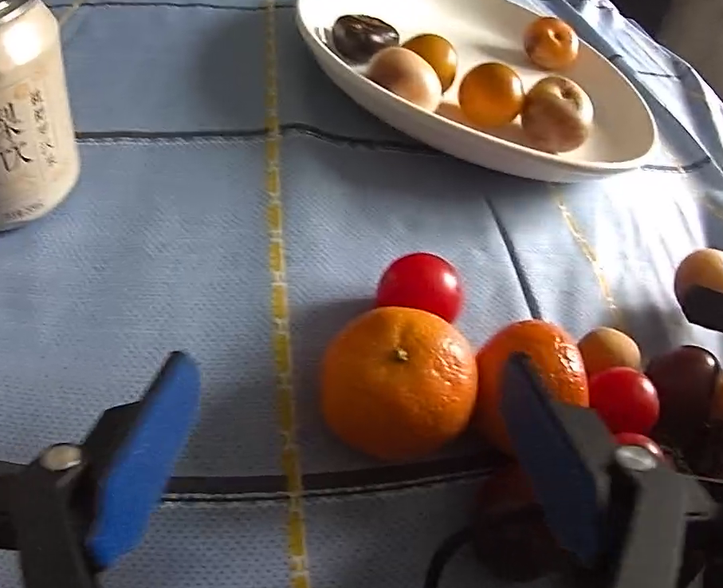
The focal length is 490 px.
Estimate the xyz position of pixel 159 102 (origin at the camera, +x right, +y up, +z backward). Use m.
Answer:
(-0.108, 0.100, -0.231)

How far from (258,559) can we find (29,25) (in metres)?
0.185

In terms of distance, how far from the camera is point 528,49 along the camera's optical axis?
336 mm

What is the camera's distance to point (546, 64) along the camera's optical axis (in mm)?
340

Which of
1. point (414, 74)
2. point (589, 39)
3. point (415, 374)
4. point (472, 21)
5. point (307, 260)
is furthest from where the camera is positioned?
point (589, 39)

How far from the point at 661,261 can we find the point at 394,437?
0.698 ft

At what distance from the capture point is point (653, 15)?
49.15 inches

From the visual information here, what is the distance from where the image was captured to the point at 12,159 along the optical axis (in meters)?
0.140

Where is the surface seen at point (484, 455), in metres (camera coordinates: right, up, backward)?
(0.043, -0.057, -0.162)

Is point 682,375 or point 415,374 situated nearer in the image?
point 415,374

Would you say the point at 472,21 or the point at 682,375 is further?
the point at 472,21

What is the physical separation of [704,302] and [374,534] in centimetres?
17.6

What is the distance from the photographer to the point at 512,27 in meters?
0.362

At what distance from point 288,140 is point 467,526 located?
7.43 inches

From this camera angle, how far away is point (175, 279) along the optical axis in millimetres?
175

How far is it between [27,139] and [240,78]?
0.475 ft

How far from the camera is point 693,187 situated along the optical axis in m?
0.313

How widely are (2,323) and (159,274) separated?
6.5 centimetres

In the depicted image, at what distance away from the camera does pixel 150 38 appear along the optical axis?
267 mm

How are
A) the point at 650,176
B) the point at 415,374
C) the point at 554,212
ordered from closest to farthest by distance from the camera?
1. the point at 415,374
2. the point at 554,212
3. the point at 650,176

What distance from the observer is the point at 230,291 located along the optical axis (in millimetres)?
178

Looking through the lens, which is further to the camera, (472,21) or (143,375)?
(472,21)

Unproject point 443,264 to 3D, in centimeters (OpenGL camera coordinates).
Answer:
(2.9, 1.0, -17.3)
